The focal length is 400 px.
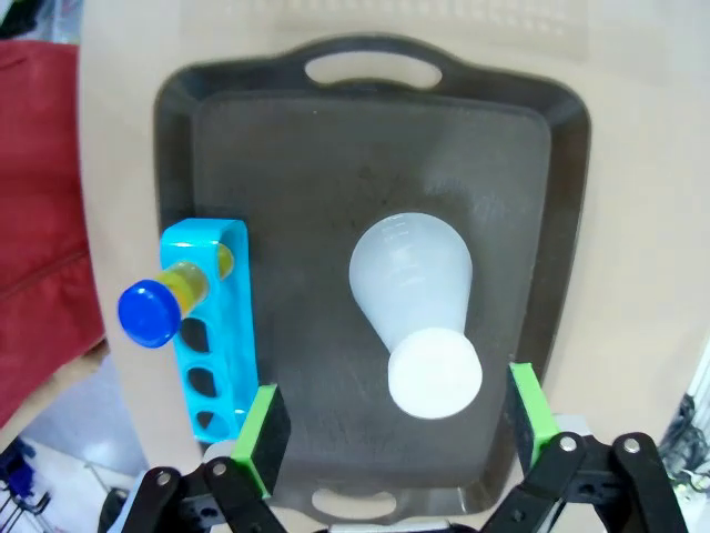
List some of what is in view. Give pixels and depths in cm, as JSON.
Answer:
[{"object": "tray", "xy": [333, 143], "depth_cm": 25.6}, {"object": "conical flask", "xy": [413, 278], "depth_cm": 21.1}, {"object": "tube rack", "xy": [211, 333], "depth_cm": 24.7}]

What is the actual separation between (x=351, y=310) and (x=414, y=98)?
15.6cm

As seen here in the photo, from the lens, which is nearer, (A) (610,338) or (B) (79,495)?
(A) (610,338)

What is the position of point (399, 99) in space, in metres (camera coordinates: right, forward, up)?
(0.026, 0.244, 0.113)

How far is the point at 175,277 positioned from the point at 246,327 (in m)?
0.09

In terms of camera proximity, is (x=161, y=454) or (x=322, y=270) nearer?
(x=322, y=270)

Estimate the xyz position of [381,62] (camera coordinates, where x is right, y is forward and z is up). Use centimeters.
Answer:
(1.4, 23.3, 13.4)

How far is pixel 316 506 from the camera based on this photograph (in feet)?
1.18

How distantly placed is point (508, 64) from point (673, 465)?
29.02 inches

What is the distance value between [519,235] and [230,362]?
0.725 feet

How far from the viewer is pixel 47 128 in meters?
0.25

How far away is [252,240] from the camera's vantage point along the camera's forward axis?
281mm

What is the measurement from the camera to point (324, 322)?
0.30m

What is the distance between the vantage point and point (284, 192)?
269 mm

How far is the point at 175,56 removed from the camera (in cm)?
23.9

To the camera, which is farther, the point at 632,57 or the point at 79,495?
the point at 79,495

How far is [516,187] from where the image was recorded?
261mm

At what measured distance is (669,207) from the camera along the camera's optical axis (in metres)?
0.26
